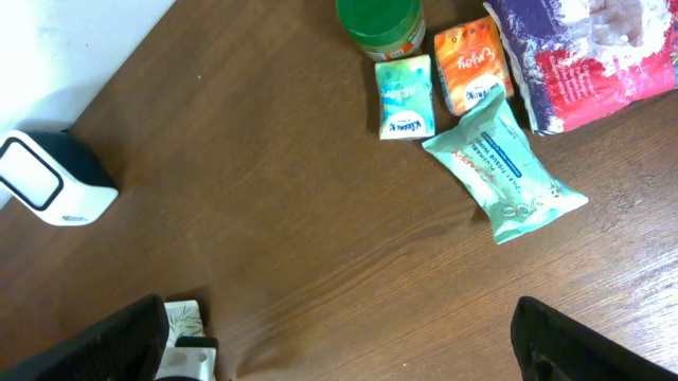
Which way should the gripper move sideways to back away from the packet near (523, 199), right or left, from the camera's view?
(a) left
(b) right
a

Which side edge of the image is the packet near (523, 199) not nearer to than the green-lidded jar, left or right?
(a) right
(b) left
b

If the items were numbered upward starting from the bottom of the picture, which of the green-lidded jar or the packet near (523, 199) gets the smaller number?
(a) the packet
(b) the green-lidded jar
a

